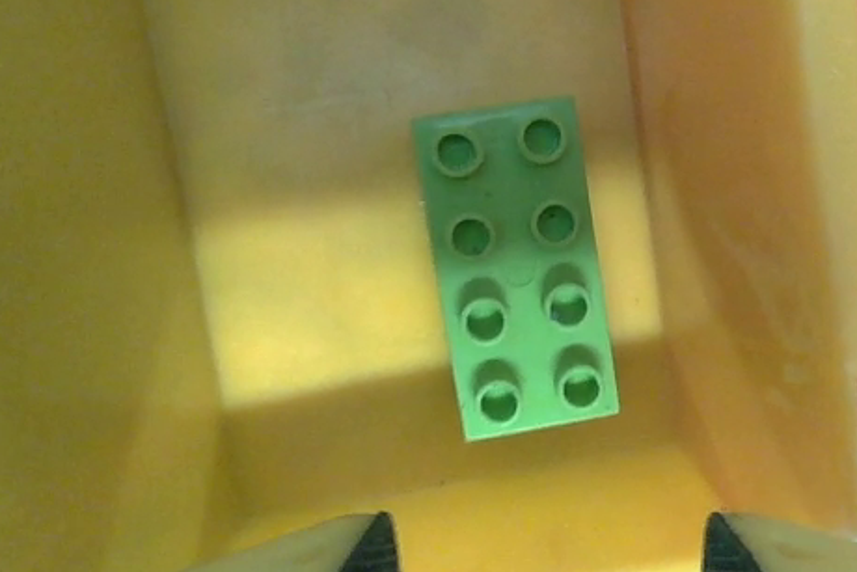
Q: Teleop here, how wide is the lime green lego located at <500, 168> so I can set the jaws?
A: 3.1 cm
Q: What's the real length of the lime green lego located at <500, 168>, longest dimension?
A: 6.2 cm
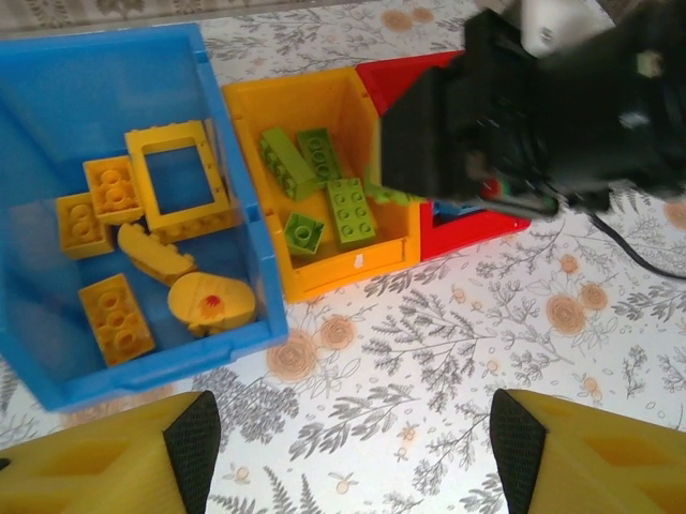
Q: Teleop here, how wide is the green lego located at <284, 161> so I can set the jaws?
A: 3.0 cm
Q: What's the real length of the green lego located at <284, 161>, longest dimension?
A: 7.1 cm
